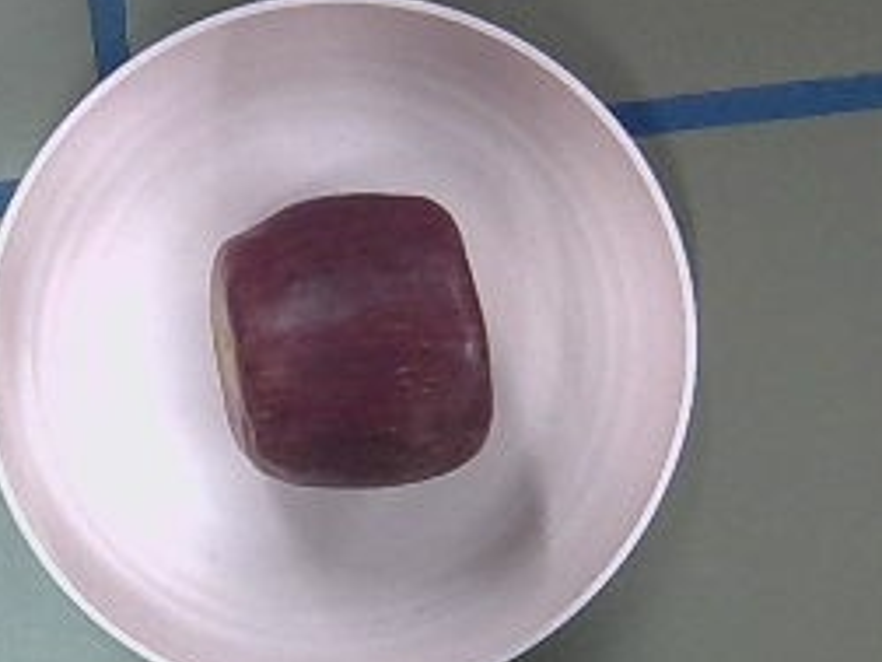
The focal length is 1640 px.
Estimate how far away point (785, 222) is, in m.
0.461
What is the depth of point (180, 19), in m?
0.444
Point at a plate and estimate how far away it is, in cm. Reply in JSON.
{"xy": [274, 590], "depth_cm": 47.2}
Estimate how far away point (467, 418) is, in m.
0.391
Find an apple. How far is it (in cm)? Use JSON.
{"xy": [351, 327], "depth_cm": 38.0}
